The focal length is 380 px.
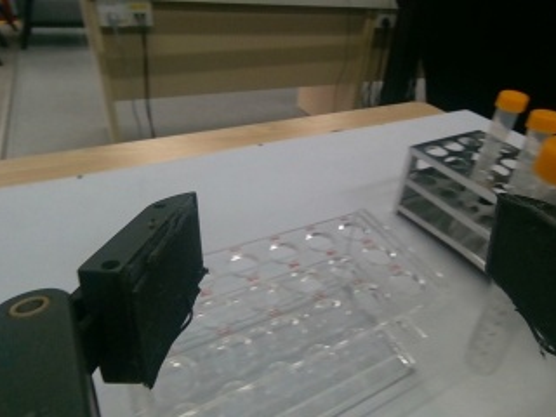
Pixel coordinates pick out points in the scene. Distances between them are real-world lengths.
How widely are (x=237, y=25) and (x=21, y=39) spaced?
110.56 inches

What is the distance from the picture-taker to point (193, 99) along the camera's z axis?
2.461m

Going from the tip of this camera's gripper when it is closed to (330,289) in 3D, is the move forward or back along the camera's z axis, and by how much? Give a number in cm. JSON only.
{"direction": "forward", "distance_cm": 7.9}

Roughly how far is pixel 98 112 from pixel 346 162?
7.255 feet

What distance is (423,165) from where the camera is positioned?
1.152 feet

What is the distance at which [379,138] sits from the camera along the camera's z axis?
0.515m

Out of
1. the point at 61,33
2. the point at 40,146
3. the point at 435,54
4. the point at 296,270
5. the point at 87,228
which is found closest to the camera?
the point at 296,270

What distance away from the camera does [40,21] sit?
323.5 centimetres

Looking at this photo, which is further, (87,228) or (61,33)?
(61,33)

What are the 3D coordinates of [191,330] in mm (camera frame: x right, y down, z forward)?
(-37, 53, 167)

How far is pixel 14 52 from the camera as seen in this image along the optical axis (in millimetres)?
3130

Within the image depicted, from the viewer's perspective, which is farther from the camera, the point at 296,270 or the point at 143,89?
the point at 143,89

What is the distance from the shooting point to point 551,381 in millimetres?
224

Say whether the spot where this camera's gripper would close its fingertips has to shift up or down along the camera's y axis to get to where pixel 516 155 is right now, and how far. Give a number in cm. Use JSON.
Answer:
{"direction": "up", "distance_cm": 5.0}

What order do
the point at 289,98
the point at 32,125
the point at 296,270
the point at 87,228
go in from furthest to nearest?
the point at 289,98 > the point at 32,125 > the point at 87,228 > the point at 296,270

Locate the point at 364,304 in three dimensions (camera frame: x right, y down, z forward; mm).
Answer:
(42, 47, 183)

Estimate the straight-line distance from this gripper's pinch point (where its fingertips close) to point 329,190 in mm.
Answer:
287

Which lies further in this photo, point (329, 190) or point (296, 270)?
point (329, 190)

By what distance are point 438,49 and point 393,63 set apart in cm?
17.6

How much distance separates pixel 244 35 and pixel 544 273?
1615 mm

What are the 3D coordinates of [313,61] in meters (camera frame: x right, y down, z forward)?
(0.162, -0.659, 1.683)

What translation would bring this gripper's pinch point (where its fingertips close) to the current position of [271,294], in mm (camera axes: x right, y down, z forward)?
(-21, 40, 75)

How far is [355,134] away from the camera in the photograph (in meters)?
0.517

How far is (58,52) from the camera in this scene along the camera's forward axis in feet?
10.557

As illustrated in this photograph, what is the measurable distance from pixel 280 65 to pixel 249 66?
14.2cm

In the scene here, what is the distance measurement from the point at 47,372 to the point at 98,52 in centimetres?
157.5

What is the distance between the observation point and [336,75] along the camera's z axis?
5.778 ft
